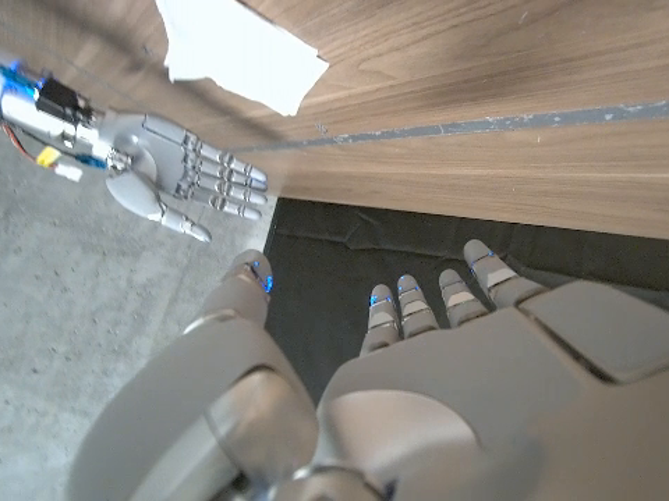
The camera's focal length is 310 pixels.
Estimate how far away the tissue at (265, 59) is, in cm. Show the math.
Physical span: about 16.1 cm
Edges: (165, 29), (319, 76)
Span in pixels = sqrt((319 - 165)^2 + (76 - 29)^2) = 161 px
Depth = focal length * physical span / span in pixels = 310 * 16.1 / 161 = 31.0 cm
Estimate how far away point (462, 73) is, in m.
0.269
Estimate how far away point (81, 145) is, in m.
0.353
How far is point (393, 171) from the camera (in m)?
0.519
